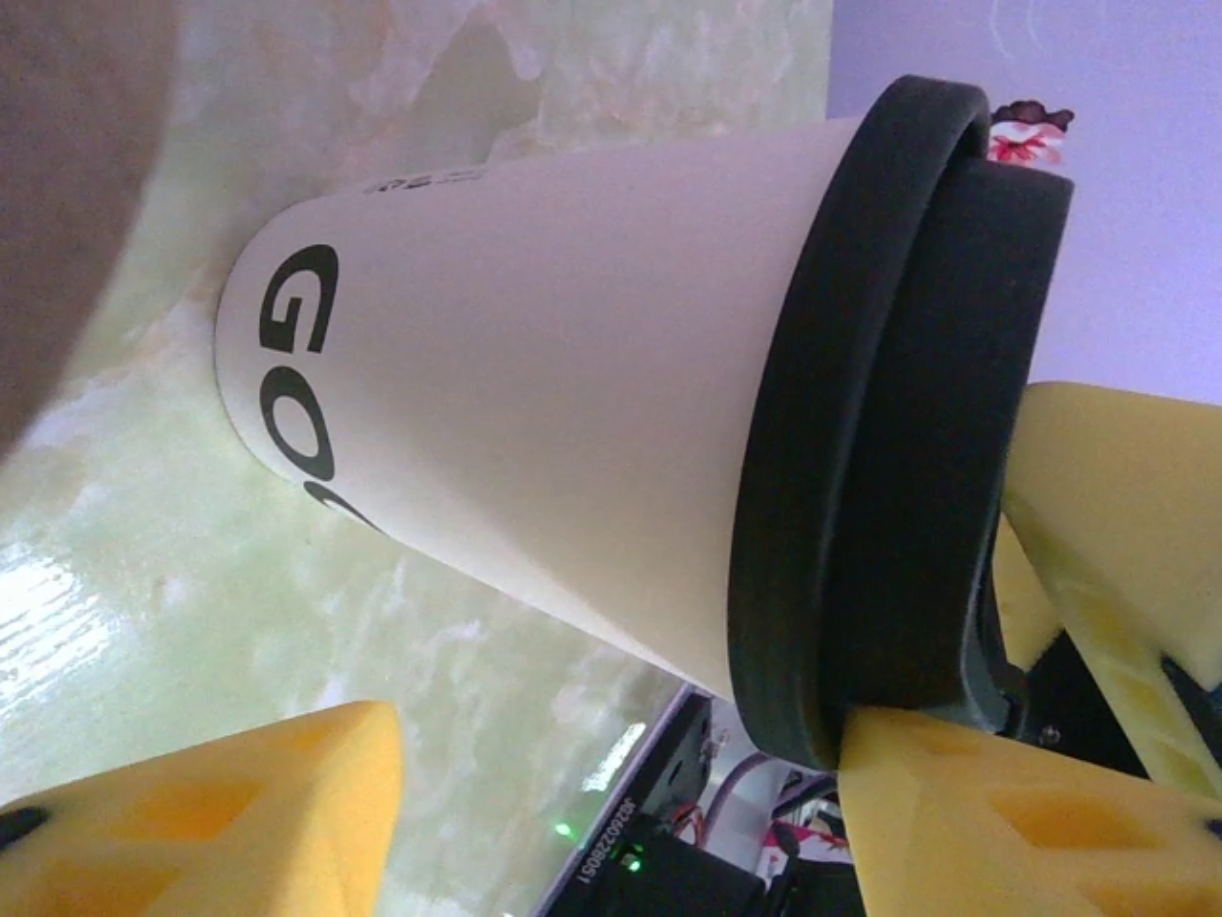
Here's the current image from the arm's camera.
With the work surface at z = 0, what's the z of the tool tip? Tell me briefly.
The drop is 0.088 m.
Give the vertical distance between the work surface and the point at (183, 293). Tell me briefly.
Its height is 0.000 m.
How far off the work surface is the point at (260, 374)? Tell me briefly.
It's 0.017 m up.
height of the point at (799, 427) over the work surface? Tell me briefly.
Its height is 0.108 m.
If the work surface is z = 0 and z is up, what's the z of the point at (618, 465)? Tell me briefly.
Its height is 0.089 m.
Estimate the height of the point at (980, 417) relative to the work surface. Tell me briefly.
It's 0.122 m up.
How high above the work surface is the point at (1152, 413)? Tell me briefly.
It's 0.139 m up.
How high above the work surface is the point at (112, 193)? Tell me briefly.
Its height is 0.000 m.
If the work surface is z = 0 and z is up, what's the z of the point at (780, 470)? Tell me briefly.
It's 0.107 m up.
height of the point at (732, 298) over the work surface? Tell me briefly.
Its height is 0.098 m.
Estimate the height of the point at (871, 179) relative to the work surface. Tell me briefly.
It's 0.108 m up.
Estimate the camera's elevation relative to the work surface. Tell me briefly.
It's 0.125 m up.
